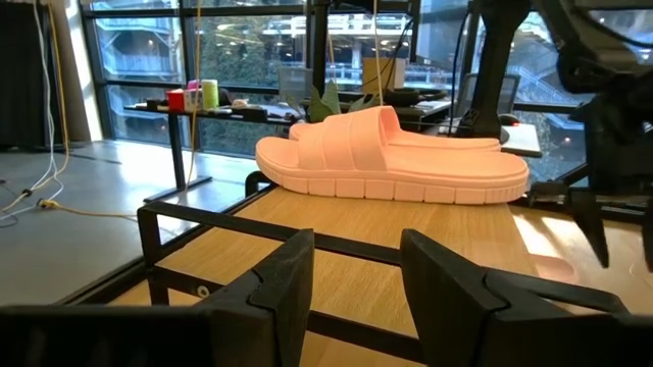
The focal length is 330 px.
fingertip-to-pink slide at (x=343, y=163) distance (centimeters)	14
